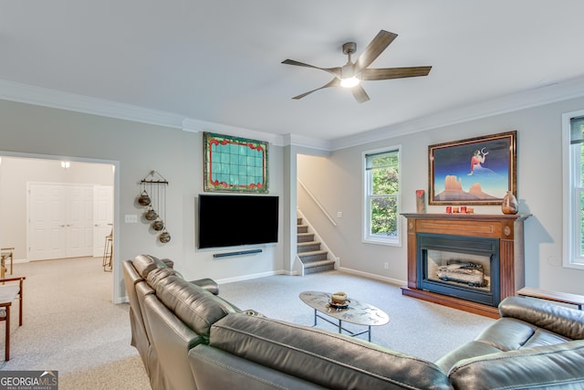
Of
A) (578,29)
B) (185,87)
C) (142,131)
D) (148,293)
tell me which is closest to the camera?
(148,293)

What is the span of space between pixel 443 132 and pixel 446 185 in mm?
821

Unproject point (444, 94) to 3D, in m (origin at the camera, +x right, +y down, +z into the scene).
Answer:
(1.93, -1.27, 3.65)

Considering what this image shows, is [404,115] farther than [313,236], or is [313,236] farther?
[313,236]

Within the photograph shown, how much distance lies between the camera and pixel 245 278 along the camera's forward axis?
5.31m

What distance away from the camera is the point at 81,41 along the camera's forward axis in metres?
2.46

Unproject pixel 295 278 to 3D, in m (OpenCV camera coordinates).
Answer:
(0.06, 1.56, 5.43)

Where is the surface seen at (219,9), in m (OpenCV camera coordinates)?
(-0.52, -1.33, 2.07)

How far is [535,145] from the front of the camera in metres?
3.58

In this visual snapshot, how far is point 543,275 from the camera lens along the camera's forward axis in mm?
3473

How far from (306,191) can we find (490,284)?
4.15m

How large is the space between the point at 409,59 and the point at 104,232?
28.1 ft

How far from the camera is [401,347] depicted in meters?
2.77

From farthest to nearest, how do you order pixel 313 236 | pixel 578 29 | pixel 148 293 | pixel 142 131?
pixel 313 236 → pixel 142 131 → pixel 578 29 → pixel 148 293

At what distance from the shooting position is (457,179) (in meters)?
4.24

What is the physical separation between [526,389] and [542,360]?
18 cm

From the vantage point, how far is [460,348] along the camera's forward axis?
1785mm

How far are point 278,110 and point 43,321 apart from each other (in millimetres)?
3914

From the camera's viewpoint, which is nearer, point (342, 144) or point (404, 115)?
point (404, 115)

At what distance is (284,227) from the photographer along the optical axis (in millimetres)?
5766

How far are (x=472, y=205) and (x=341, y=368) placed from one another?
4.08 meters

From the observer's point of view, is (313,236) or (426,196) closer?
(426,196)

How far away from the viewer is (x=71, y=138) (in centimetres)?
374
